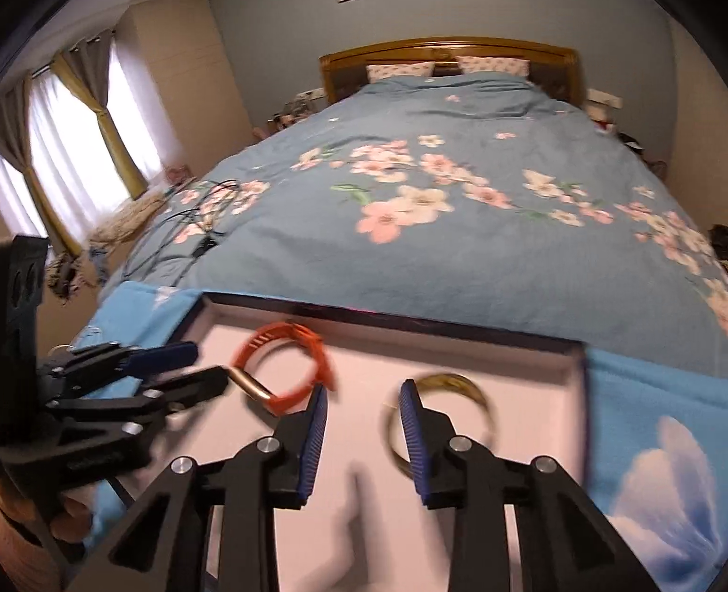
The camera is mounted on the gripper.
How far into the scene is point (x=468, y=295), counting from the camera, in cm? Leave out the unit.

32.1

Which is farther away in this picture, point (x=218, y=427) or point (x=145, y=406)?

point (x=218, y=427)

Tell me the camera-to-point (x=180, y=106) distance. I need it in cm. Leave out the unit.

161.6

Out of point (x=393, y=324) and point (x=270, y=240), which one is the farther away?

point (x=270, y=240)

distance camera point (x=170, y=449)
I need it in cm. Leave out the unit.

16.3

